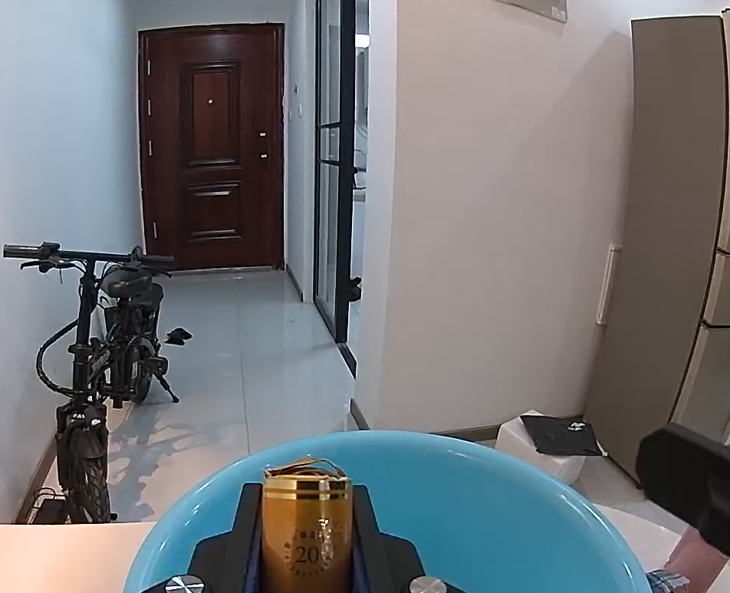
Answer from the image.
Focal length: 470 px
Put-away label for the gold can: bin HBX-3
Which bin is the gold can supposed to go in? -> Bin HBX-3
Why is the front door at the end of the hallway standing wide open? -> The door at the end of the hallway is actually closed.
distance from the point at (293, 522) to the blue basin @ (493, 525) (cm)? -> About 28.5 centimeters
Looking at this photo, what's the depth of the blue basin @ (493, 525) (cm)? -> About 31.5 centimeters
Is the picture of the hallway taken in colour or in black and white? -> Colour
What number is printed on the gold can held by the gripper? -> 20
